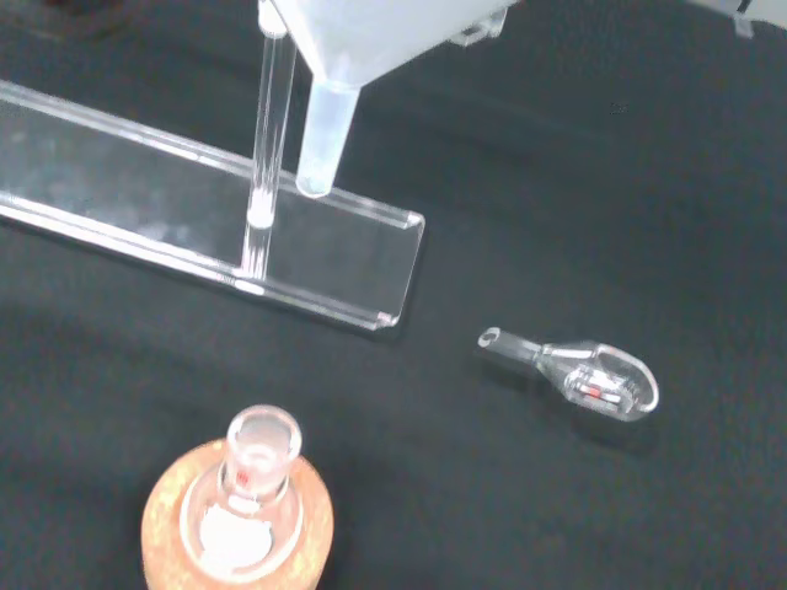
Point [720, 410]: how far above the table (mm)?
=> 0 millimetres
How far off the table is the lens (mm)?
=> 338 millimetres
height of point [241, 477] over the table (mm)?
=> 60 millimetres
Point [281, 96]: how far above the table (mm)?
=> 102 millimetres
